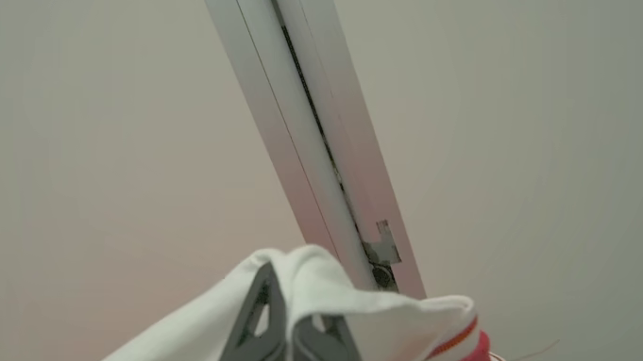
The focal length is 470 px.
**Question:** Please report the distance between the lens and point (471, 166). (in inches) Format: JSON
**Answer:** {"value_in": 12}

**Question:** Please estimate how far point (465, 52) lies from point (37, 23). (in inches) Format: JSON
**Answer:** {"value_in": 11}

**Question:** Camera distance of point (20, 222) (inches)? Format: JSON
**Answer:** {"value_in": 12}

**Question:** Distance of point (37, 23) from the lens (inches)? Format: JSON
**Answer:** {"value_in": 12}

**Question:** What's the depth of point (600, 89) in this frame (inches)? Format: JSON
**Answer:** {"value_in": 12}

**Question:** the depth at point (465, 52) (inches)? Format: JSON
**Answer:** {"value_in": 12}

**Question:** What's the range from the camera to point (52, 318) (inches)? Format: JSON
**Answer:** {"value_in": 12}

